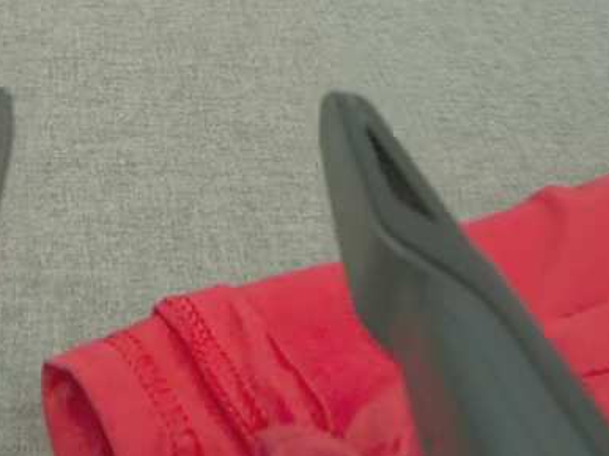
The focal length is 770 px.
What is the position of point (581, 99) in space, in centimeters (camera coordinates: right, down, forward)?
(10.1, -4.9, 30.3)

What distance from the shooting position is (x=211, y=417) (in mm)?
165

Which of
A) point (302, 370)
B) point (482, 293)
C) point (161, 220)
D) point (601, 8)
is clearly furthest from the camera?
point (601, 8)

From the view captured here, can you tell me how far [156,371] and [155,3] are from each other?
0.503 ft

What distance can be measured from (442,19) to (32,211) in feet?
0.62

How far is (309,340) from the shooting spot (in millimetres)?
183

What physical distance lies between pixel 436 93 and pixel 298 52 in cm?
5.0

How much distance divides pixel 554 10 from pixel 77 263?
0.796ft

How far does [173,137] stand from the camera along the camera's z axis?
23.2cm

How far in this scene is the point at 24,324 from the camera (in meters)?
0.18

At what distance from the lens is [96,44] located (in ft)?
0.81

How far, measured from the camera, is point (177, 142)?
0.23 meters

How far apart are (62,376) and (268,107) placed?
0.378 feet

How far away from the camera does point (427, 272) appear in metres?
0.08

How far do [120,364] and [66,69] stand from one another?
113 millimetres

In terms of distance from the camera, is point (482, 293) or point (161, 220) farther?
point (161, 220)

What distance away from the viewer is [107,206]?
8.27 inches

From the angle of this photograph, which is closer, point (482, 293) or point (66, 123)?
point (482, 293)

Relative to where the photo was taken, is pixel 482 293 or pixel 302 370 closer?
pixel 482 293

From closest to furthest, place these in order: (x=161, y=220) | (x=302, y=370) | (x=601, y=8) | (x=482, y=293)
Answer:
(x=482, y=293), (x=302, y=370), (x=161, y=220), (x=601, y=8)

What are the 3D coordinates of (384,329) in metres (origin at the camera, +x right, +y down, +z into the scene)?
(0.008, 0.010, 0.089)

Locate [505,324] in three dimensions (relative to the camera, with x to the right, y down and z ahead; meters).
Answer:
(0.018, 0.008, 0.077)

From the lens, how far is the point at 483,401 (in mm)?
73
